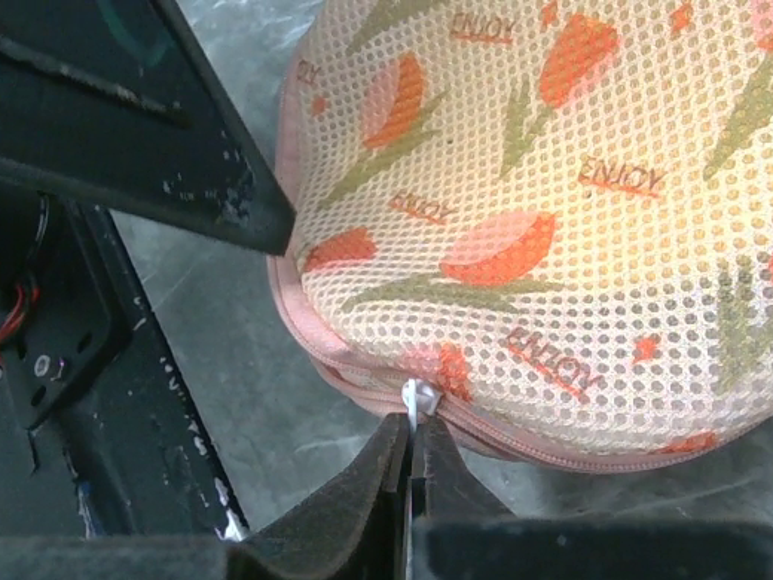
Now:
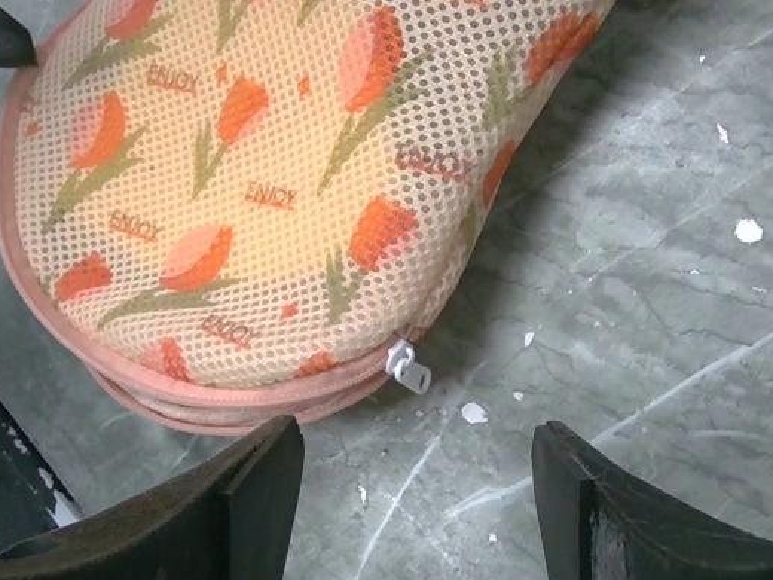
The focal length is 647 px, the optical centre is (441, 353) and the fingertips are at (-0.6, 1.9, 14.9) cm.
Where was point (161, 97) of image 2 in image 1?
[466, 53]
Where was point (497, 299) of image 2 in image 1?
out of view
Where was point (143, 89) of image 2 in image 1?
[445, 46]
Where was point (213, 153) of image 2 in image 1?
[531, 120]
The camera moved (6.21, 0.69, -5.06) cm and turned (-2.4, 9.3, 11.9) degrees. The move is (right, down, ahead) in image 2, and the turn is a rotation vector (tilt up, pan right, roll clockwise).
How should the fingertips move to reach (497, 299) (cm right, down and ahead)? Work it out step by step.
Match in image 1: out of view, so can't triangulate
Estimated depth ≈ 20.3 cm
Right of the camera = (x − centre x) × depth / focal length = (497 − 441) × 20.3 / 647 = 1.8 cm
Down from the camera = (y − centre y) × depth / focal length = (299 − 353) × 20.3 / 647 = -1.7 cm
Offset = (right, down, depth) − fingertips = (1.8, -1.7, 20.3) − (-0.6, 1.9, 14.9) = (2.4, -3.6, 5.4) cm
Would closing now pinch that exact spot? no
